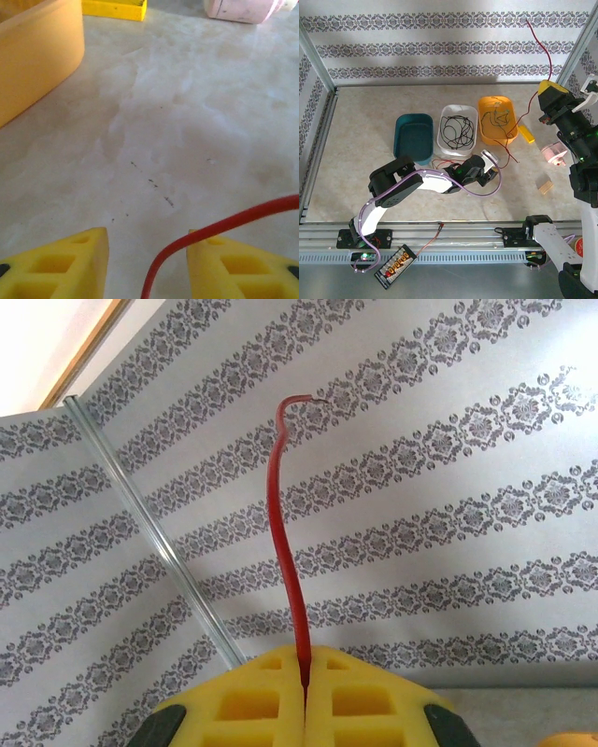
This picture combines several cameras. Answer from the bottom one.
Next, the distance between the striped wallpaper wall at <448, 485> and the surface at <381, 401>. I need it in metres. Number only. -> 0.176
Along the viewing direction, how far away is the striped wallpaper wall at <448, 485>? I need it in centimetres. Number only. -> 59.7
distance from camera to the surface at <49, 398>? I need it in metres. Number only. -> 3.140
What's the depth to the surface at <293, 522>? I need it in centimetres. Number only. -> 78.1
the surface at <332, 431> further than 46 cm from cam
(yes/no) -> yes
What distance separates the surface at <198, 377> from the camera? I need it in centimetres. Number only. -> 73.3
